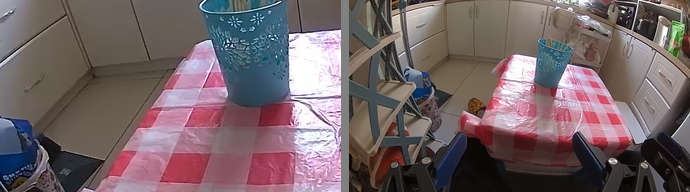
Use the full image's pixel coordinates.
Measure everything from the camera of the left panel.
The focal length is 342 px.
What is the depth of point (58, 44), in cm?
156.1
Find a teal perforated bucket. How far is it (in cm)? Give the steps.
Location: (252, 51)
Edge pixels: (212, 45), (289, 44)
Size in the image = sqrt((289 - 212)**2 + (45 - 44)**2) = 77 px
Physical size ~ 11.1 cm
Depth = focal length * physical size / size in the image = 342 * 11.1 / 77 = 49.3 cm
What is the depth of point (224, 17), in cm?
44.6
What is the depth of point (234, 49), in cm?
47.2
